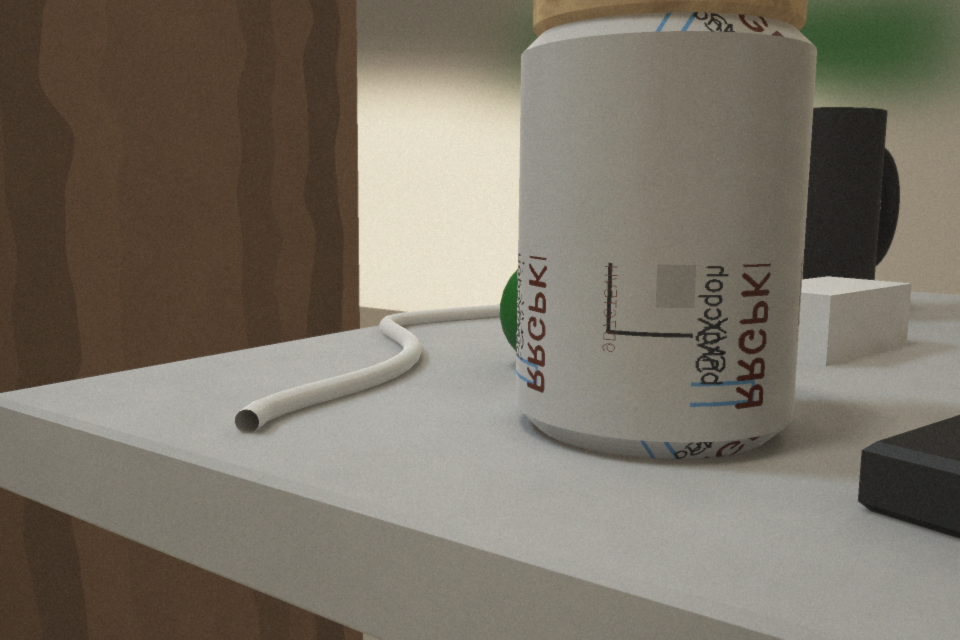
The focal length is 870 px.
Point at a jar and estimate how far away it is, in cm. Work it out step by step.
Position in the image: (662, 222)
Edges: (518, 226), (804, 230)
Apparent size = √((804 - 518)² + (230 - 226)²) = 286 px
True size ≈ 7.1 cm
Depth = focal length · true size / apparent size = 870 · 7.1 / 286 = 21.6 cm
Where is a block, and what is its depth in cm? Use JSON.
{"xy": [851, 319], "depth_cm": 34.1}
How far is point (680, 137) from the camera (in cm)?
19.8
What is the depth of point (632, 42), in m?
0.197
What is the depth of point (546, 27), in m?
0.222
